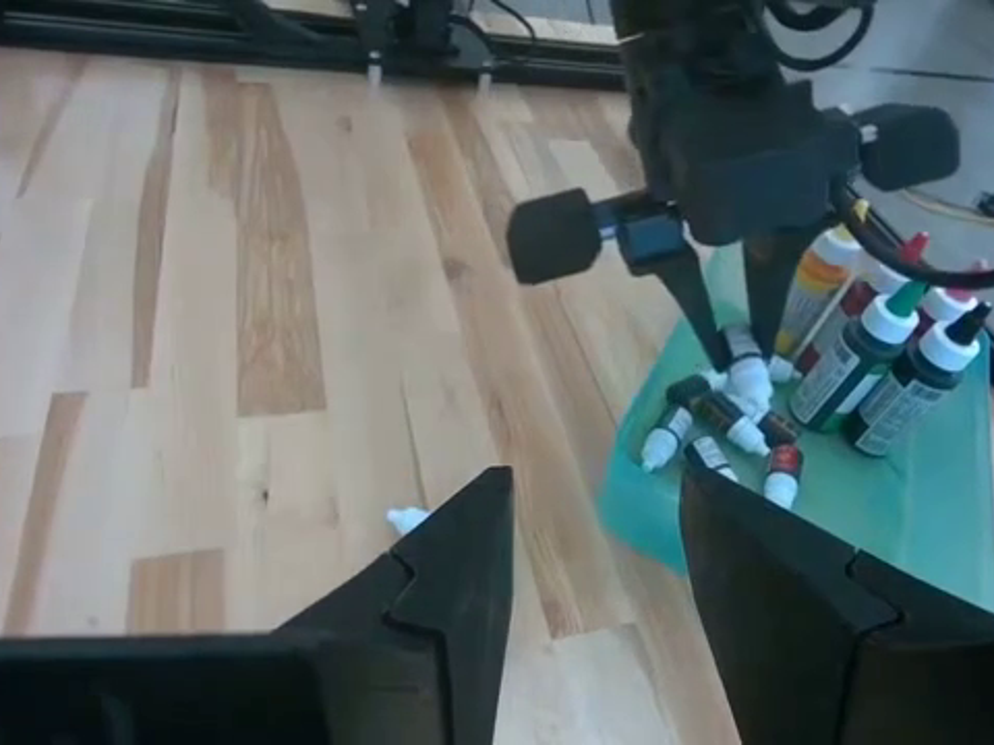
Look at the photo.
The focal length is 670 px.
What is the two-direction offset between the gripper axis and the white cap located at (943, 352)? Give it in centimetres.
Right 21.8 centimetres, down 6.3 centimetres

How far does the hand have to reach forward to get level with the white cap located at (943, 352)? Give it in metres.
0.258 metres

